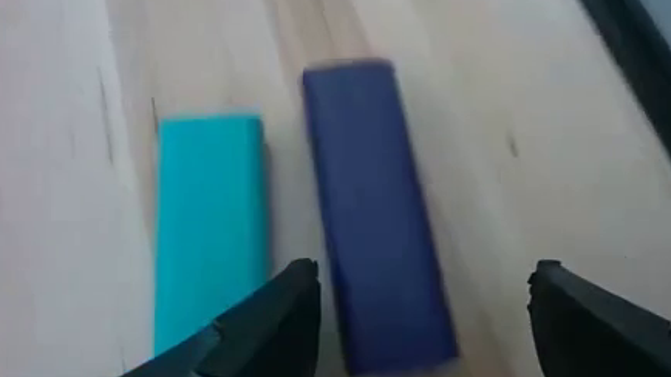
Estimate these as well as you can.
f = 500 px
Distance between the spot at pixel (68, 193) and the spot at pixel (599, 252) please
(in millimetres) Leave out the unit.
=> 136
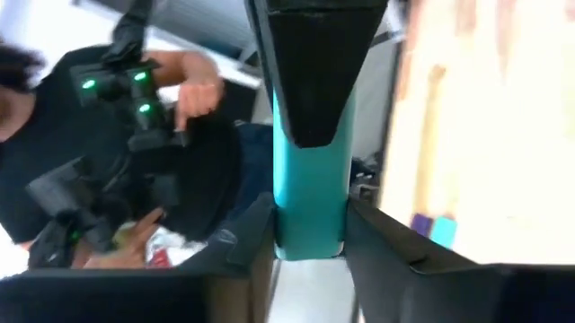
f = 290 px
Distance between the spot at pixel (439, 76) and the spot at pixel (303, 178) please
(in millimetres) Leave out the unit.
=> 478
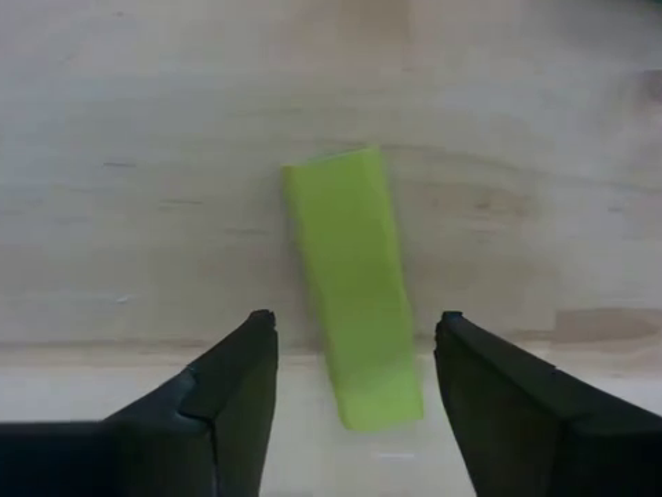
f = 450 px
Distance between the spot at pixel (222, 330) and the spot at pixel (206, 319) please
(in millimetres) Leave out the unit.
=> 6
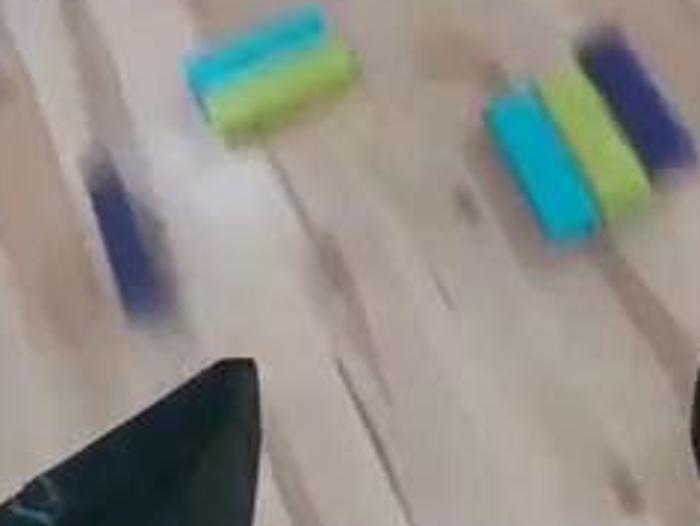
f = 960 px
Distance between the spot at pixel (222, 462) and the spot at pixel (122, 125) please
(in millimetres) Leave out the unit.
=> 438
